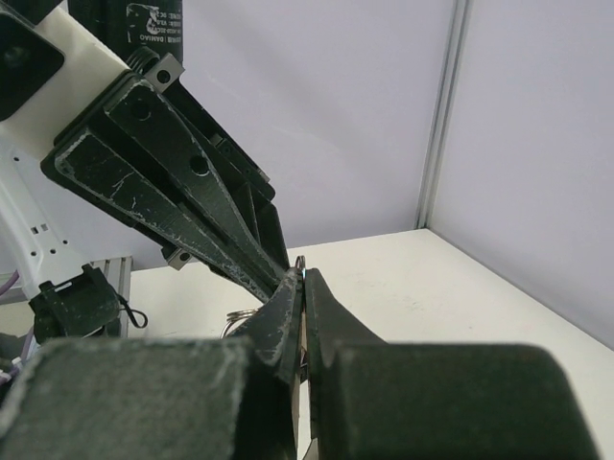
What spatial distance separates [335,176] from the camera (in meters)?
0.88

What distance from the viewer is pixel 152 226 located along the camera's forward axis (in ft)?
0.55

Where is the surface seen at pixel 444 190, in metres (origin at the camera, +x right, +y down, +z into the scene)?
(0.339, -0.105, 0.926)

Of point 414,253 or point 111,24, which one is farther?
point 414,253

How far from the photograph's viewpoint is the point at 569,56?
61.1cm

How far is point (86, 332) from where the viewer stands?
0.43 m

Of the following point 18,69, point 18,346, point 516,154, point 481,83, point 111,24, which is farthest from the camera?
point 481,83

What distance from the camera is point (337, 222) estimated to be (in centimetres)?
93.3

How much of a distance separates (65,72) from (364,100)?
0.74 meters

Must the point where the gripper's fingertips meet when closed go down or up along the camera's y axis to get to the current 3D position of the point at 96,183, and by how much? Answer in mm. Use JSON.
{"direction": "up", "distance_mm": 39}

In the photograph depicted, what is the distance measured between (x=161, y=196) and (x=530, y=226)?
2.416 feet

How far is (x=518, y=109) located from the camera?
0.71 m

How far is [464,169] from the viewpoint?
2.800ft

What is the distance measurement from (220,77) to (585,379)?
0.77 meters

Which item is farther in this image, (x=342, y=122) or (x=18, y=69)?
(x=342, y=122)

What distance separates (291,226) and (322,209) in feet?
0.29

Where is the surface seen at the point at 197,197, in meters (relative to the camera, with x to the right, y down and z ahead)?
(-0.050, -0.015, 0.166)

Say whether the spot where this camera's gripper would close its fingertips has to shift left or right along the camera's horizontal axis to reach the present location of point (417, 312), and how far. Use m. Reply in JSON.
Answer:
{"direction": "right", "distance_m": 0.190}

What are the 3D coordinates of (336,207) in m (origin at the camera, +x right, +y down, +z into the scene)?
(0.068, -0.061, 0.912)

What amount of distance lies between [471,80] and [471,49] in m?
0.06

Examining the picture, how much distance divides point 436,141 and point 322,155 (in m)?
0.30

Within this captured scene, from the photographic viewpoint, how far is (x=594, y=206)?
60.1cm

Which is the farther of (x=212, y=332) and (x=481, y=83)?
(x=481, y=83)

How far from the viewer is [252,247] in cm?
16.6

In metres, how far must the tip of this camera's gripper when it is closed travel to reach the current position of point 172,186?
0.07

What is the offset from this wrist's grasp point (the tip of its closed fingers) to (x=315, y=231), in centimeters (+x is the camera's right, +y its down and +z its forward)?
(1.8, -2.1, 76.9)

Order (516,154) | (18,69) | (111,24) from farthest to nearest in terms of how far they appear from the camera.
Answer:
(516,154) > (111,24) > (18,69)
